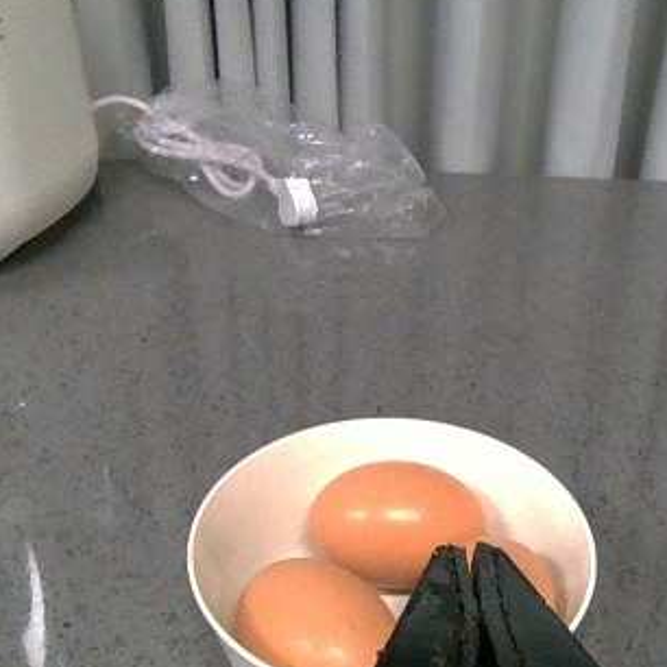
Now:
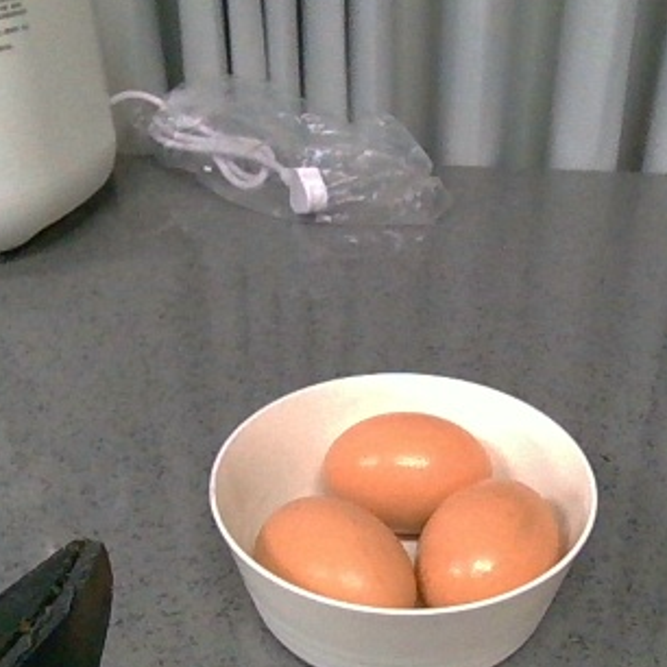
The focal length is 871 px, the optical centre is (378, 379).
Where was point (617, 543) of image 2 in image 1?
[616, 596]
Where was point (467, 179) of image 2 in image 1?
[461, 188]
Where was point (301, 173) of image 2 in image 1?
[290, 184]
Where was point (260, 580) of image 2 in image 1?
[239, 659]
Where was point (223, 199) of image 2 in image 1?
[210, 209]
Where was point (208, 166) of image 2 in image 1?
[194, 175]
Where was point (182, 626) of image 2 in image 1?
out of view
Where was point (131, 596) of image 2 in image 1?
[107, 658]
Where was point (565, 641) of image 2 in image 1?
out of view
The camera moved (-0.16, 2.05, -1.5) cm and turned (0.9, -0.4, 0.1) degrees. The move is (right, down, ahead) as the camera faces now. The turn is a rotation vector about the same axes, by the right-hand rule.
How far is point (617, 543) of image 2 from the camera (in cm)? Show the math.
Same point in image 1: (616, 596)
Lens distortion: small
With the camera's turn undone = (616, 596) rotated by (-0.9, 0.4, -0.1) degrees = (624, 611)
Disparity in y = 611 - 543 = 68 px
Pixels from centre = 611 - 379 = 232 px
Depth = (focal length * move down - pixels from centre * move ahead) / disparity = (871 * 2.05 - 232 * (-1.5)) / 68 = (1785.55 - (-348)) / 68 = 2133.55 / 68 = 31.4 cm
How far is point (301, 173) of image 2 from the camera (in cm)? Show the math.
Same point in image 1: (290, 184)
Lens distortion: small
With the camera's turn undone = (290, 184) rotated by (-0.9, 0.4, -0.1) degrees = (296, 199)
Disparity in y = 199 - 173 = 26 px
Pixels from centre = 199 - 379 = -180 px
Depth = (focal length * move down - pixels from centre * move ahead) / disparity = (871 * 2.05 - (-180) * (-1.5)) / 26 = (1785.55 - 270) / 26 = 1515.55 / 26 = 58.3 cm
